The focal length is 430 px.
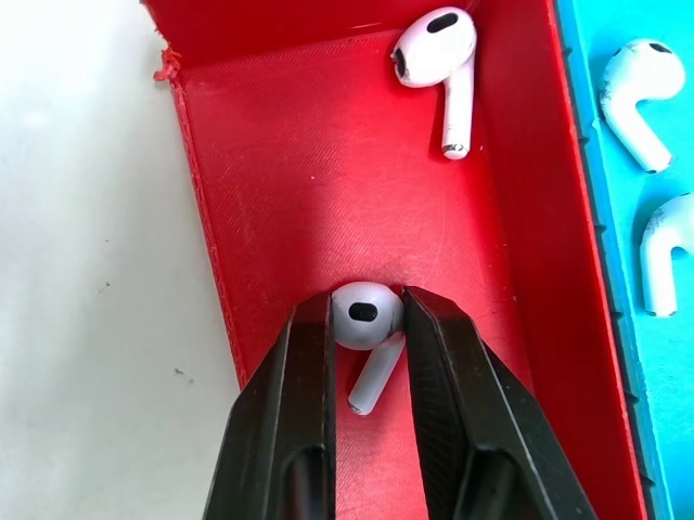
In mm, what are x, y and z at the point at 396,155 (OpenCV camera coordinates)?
(13, -26, 105)

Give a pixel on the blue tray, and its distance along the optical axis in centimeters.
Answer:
(662, 359), 11.0 centimeters

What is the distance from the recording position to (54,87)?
10.6 cm

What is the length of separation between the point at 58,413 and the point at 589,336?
12.6 cm

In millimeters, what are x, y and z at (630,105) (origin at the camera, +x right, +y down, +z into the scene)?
(70, -37, 102)

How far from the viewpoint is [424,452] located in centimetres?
7.7

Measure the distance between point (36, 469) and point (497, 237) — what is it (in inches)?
5.17

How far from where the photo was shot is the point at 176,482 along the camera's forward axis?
0.363 ft

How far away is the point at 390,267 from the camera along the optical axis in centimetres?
10.6

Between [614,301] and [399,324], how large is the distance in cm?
4.2

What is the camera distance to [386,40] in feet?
0.341

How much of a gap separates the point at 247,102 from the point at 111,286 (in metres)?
0.058

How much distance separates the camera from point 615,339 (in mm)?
83

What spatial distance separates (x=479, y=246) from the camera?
10.8 centimetres

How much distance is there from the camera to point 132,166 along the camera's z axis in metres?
0.107

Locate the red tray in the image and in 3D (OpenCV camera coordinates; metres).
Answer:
(283, 163), at (-0.014, -0.023, 0.103)
